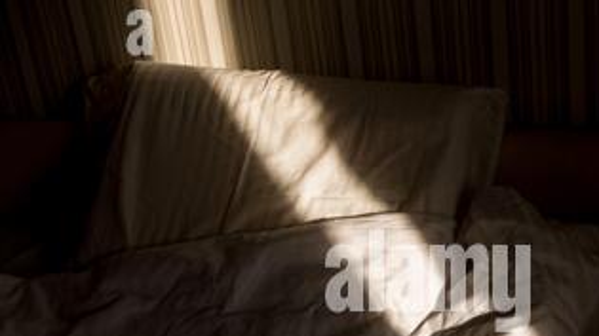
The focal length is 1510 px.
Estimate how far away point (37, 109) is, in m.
2.855
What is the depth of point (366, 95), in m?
2.519
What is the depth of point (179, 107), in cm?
258.3
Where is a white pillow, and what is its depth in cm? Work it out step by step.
Pixel: (284, 154)
Opposite edges: (109, 169), (501, 131)
Span in the image = sqrt((501 - 109)**2 + (169 - 131)**2) = 394 px
Physical span ~ 65.0 cm
Distance = focal length * physical span / span in the image = 1510 * 65.0 / 394 = 249.1 cm
